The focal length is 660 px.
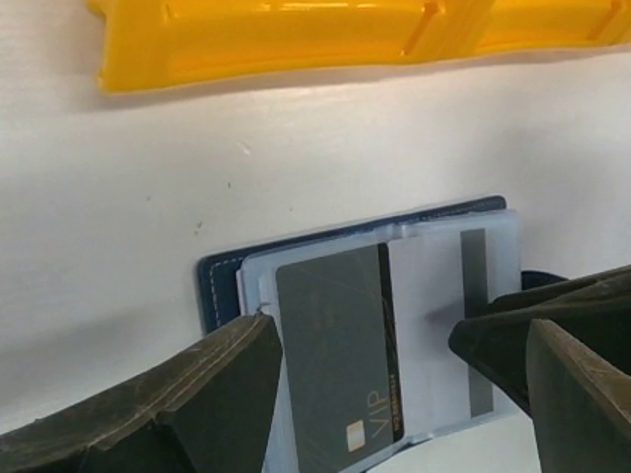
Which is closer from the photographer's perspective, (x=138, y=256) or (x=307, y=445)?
(x=138, y=256)

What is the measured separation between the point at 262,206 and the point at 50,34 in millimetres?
83

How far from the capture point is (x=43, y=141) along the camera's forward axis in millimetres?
200

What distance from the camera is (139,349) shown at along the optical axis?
219mm

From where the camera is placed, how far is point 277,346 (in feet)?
0.501

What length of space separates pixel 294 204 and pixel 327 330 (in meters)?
0.049

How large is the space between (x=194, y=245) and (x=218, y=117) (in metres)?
0.044

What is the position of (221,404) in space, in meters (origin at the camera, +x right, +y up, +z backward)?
(-0.015, -0.028, -0.113)

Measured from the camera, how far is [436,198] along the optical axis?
291 millimetres

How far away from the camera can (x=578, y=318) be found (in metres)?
0.217

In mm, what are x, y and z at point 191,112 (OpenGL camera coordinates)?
(-39, 40, -224)

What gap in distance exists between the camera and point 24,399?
201 millimetres

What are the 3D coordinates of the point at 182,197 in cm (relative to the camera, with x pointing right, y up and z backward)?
(-4.2, 1.3, -22.4)

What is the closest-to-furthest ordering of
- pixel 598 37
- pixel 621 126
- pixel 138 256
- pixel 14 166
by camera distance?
pixel 14 166 → pixel 138 256 → pixel 598 37 → pixel 621 126

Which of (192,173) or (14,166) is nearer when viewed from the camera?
(14,166)

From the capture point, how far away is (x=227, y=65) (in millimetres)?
195

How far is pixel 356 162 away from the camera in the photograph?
0.865ft

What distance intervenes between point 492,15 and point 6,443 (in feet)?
0.692

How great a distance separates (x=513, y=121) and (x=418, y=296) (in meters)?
0.109

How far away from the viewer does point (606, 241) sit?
375mm

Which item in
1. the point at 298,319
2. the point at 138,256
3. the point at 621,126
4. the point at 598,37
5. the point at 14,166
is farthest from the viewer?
the point at 621,126

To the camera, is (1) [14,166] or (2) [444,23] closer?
(1) [14,166]

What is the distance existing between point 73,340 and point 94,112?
0.223 ft
